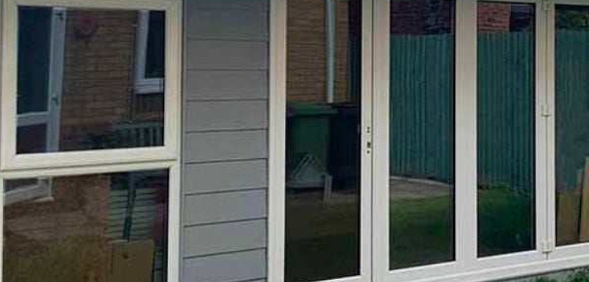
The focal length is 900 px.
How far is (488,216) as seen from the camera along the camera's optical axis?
5.71 m

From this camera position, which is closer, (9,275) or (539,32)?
(9,275)

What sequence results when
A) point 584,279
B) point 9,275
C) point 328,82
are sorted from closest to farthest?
point 9,275 < point 328,82 < point 584,279

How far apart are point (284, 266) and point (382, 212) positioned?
2.36ft

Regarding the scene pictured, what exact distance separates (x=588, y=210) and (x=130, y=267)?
3304 millimetres

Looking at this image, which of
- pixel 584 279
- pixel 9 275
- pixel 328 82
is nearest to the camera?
pixel 9 275

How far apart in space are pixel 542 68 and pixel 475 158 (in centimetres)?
80

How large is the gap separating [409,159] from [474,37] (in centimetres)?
88

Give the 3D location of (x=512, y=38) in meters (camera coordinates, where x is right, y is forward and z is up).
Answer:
(1.39, 5.76, 0.65)

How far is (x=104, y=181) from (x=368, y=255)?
168 centimetres

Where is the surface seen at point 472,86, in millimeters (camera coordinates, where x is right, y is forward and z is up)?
(1097, 5573, 338)

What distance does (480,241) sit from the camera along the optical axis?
567 centimetres

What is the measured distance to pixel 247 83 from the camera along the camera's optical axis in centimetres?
473

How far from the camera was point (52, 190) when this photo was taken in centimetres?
414

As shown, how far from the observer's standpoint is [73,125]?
415 cm

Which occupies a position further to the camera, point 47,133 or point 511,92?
point 511,92

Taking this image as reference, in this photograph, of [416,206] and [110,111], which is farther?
[416,206]

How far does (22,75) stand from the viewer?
401 centimetres

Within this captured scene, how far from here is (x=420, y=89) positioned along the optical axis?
539 centimetres

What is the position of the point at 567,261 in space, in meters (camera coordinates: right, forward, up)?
(1.82, 6.02, -0.80)

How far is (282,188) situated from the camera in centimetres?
486

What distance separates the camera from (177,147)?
14.7 ft

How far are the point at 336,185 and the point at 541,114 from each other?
1.65 metres
